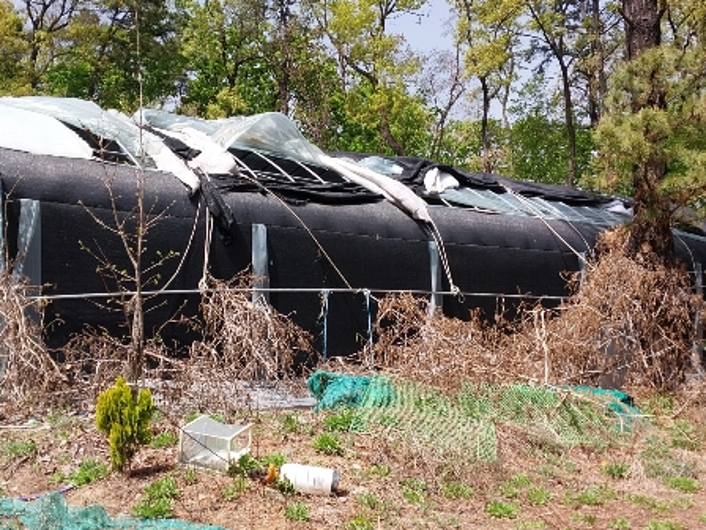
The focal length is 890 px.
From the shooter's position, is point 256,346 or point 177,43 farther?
point 177,43

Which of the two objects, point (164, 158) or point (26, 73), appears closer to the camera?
point (164, 158)

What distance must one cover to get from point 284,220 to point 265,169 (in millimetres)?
1405

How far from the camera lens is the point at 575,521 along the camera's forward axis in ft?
19.9

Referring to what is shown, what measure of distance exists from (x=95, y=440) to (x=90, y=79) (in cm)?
2371

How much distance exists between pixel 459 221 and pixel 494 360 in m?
3.50

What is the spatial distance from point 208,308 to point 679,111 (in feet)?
20.0

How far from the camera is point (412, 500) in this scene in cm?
631

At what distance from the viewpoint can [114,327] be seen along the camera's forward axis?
9378 mm

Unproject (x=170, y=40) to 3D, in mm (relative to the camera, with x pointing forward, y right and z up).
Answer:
(29921, -6051, 7444)

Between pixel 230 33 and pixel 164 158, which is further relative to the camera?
pixel 230 33

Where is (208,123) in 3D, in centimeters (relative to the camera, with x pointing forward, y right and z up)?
(1267, -204, 199)

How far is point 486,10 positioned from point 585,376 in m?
18.4

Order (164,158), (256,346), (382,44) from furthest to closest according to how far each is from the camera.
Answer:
(382,44) → (164,158) → (256,346)

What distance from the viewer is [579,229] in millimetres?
14081

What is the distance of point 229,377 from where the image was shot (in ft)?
28.4

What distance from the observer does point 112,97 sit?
1160 inches

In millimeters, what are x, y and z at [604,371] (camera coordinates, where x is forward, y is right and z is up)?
(10621, 2999, -1272)

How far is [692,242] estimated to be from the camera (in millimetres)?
14904

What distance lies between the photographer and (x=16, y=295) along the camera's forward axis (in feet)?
27.5

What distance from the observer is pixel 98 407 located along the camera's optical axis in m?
6.54

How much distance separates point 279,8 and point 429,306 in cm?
2027

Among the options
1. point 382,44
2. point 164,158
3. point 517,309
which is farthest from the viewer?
point 382,44
